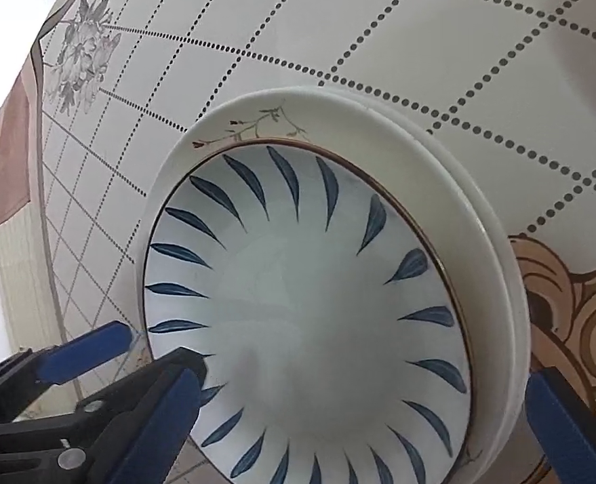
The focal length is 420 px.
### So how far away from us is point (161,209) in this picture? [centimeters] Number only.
19.7

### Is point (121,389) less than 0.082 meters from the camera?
no

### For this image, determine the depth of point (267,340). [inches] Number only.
7.8

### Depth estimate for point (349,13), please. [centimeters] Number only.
17.4

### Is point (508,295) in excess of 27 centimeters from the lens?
no

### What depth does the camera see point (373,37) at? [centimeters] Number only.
16.9

